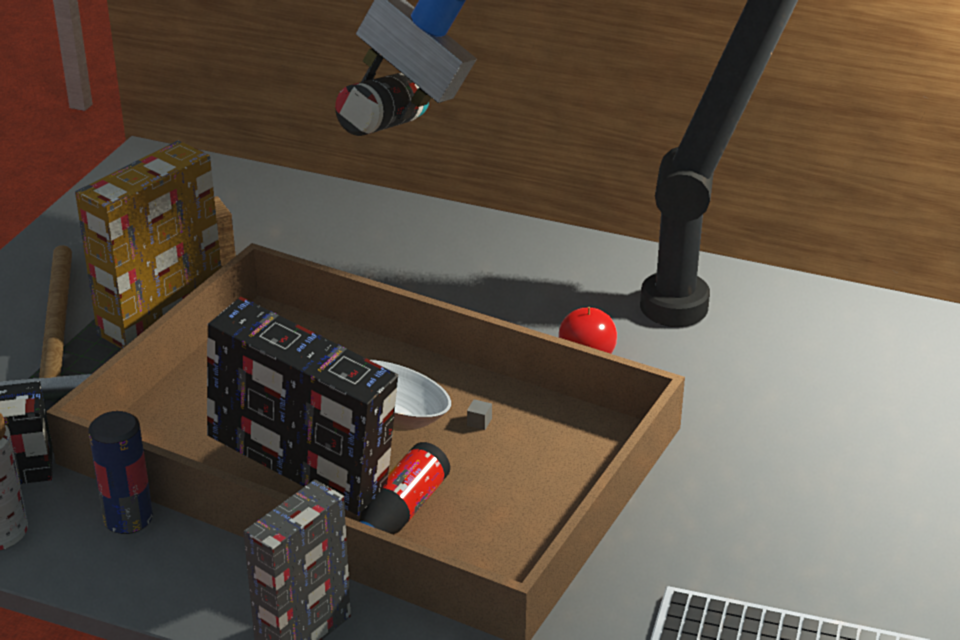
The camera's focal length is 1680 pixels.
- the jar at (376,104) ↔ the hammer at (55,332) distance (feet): 1.6
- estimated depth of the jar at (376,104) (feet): 6.6
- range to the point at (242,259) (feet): 7.0
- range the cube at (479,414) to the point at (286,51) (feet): 2.3
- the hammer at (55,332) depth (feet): 6.8
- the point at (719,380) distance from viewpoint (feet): 6.7
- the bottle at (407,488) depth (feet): 5.9
